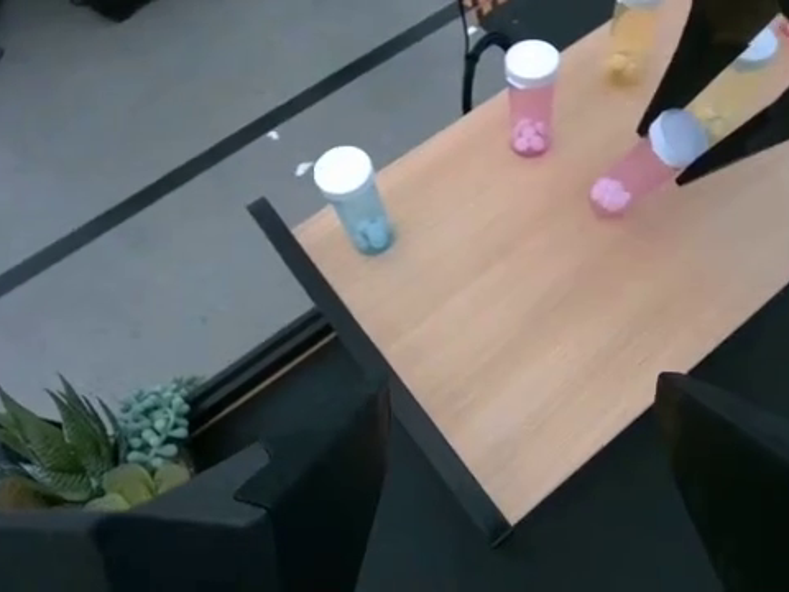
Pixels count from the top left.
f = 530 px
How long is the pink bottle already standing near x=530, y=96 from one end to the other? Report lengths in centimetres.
roughly 6.2 centimetres

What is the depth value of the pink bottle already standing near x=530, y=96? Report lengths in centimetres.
roughly 26.5 centimetres

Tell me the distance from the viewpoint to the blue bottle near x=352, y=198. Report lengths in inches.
roughly 9.6 inches

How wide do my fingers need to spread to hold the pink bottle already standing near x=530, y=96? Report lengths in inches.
roughly 0.9 inches

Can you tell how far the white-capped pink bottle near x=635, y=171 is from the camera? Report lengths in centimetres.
roughly 24.9 centimetres

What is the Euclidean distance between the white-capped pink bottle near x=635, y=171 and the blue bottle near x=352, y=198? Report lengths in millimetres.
roughly 132 millimetres

